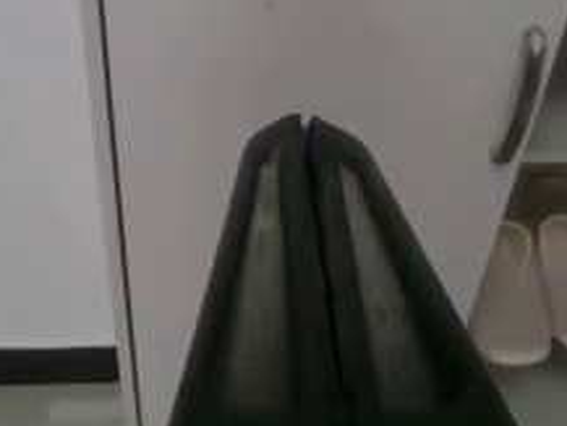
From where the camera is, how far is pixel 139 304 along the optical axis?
1.801ft

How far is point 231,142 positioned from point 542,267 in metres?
0.446

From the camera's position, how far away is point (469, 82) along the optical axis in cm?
46.4

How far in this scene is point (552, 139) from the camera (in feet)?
2.044

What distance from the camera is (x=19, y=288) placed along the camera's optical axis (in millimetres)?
955

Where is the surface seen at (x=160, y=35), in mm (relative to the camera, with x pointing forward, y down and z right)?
(410, -87, -61)

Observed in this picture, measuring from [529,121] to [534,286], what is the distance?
0.354m

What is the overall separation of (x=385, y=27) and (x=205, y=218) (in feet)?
0.511

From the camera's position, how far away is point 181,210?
49.6 cm

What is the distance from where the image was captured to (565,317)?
30.31 inches

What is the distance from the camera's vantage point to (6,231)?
889 millimetres

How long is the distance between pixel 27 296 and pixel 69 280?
2.26 inches

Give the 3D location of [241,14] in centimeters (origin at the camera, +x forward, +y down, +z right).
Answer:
(41.0, -9.7, -2.1)

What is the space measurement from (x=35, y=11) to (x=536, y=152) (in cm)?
42.3

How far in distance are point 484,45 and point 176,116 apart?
165 millimetres

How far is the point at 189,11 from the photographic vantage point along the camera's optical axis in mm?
404

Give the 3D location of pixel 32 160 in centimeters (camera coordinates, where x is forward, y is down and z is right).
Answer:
(82.6, -5.2, -24.9)

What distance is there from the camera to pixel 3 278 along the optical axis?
0.942 m
